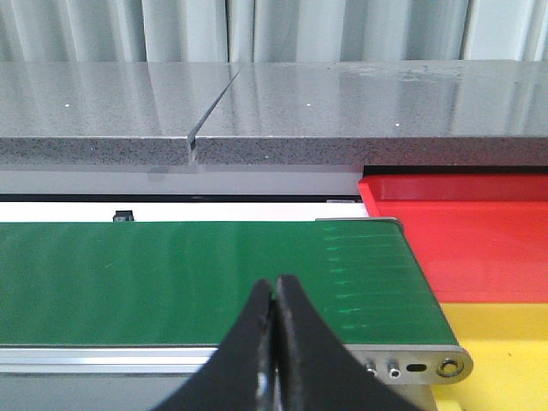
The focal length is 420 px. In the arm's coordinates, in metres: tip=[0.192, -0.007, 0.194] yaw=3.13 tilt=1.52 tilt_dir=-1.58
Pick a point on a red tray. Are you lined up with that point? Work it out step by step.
Red tray: at (476, 229)
Going straight down, the gripper lands: below the picture
Offset right in the picture: about 0.234 m
Offset up in the picture: about 0.349 m
Picture right, in the arm's axes = (cos(yaw), sin(yaw)) = (cos(3.13), sin(3.13)) = (-1.000, 0.012)
Picture up, in the arm's axes = (-sin(yaw), cos(yaw)) = (-0.012, -1.000)
Move = offset right * picture right + offset up * picture up = 0.234 * (-1.000, 0.012) + 0.349 * (-0.012, -1.000) = (-0.238, -0.346) m
New position = tip + move = (0.192, -0.007) + (-0.238, -0.346) = (-0.046, -0.353) m
Length of the move = sqrt((-0.238)^2 + (-0.346)^2) = 0.420 m
Lined up (within 0.02 m)? 0.420 >= 0.02, so no
